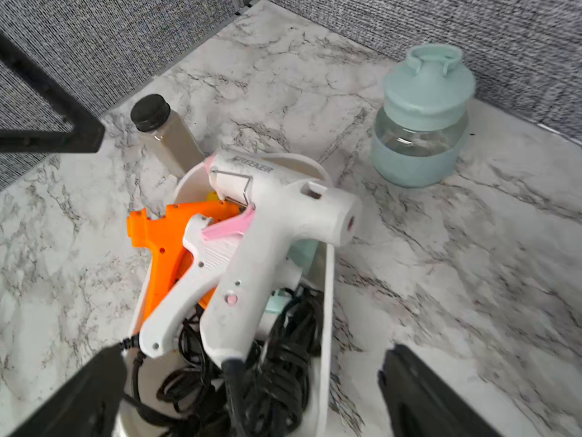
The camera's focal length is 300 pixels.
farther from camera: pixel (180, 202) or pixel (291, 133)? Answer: Pixel (291, 133) is farther.
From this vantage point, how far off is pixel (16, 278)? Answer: 0.373 m or so.
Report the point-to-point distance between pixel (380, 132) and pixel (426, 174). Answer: 0.058 m or so.
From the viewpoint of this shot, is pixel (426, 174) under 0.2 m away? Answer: No
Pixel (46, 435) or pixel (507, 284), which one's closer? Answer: The closer one is pixel (46, 435).
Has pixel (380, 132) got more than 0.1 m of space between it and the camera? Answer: Yes
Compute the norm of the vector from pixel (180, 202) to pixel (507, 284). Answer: About 0.300 m apart.
